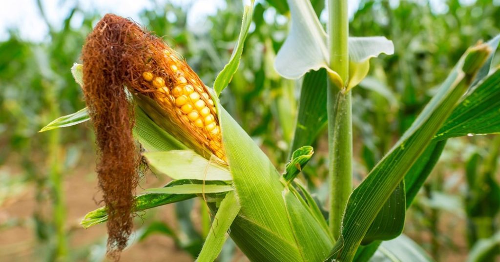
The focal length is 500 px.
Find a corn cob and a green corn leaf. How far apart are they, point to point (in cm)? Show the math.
Corn cob: at (187, 102), depth ≈ 41.4 cm
Green corn leaf: at (404, 155), depth ≈ 37.8 cm
Offset across the image ≈ 17.4 cm
Depth offset = 41.4 - 37.8 = 3.6 cm
Total distance = √(offset across the image² + depth offset²) = √(17.4² + 3.6²) = 17.8 cm
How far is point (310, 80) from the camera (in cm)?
55.8
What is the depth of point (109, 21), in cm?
40.4
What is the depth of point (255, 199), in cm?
40.9
